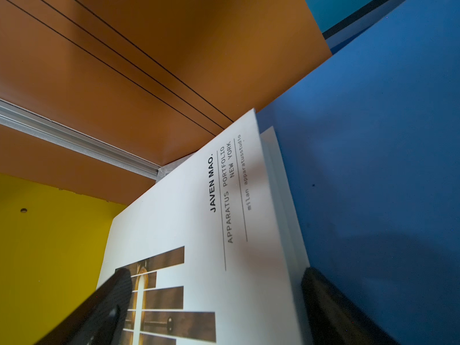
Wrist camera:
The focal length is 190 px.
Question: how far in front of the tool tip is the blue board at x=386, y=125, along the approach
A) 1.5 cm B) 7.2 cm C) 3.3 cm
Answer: C) 3.3 cm

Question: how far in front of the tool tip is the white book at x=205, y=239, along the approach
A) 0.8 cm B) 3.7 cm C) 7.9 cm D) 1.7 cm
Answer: B) 3.7 cm

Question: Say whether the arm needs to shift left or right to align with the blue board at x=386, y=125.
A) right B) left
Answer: A) right

